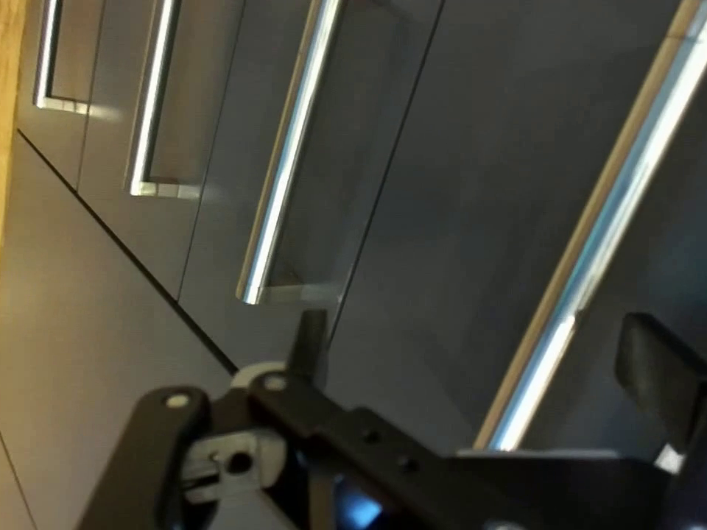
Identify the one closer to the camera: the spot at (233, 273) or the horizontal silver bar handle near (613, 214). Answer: the horizontal silver bar handle near (613, 214)
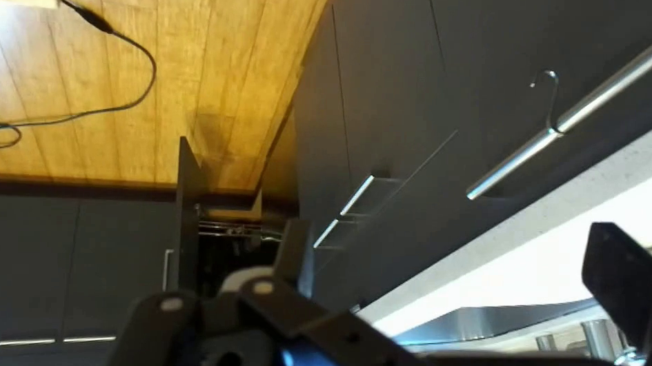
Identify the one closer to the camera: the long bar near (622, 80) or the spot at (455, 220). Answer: the long bar near (622, 80)
